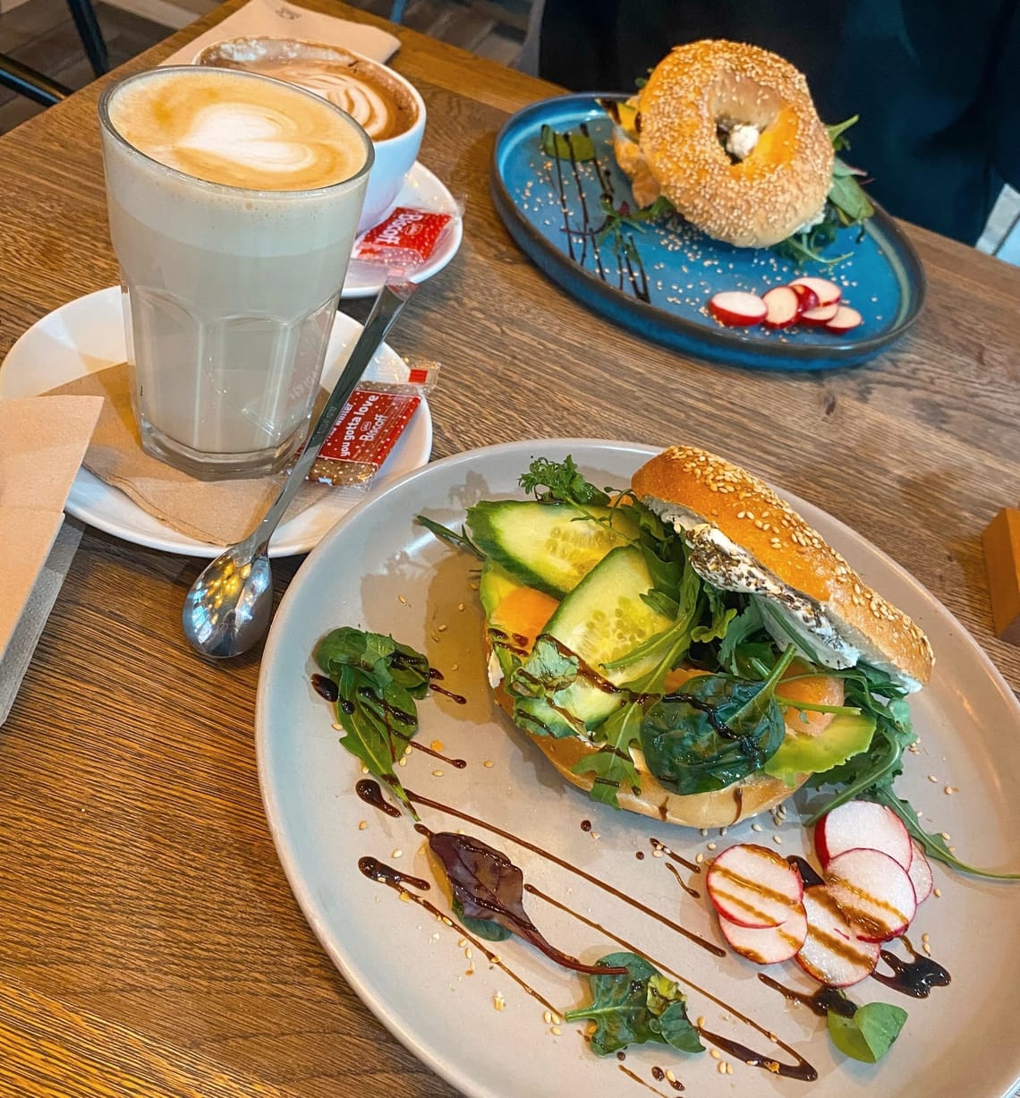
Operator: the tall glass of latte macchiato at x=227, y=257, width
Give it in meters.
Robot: Around 0.071 meters, I'd say.
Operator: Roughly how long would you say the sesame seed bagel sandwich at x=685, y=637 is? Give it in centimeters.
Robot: Estimated 15.6 centimeters.
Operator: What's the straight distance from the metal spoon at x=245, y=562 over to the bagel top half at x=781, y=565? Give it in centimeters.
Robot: Looks like 16.6 centimeters.
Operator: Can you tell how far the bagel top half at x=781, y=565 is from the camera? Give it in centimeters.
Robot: 39.5 centimeters from the camera.
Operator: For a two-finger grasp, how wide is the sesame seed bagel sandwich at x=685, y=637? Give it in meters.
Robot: Just about 0.111 meters.
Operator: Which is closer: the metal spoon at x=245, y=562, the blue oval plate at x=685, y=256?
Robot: The metal spoon, by the look of it.
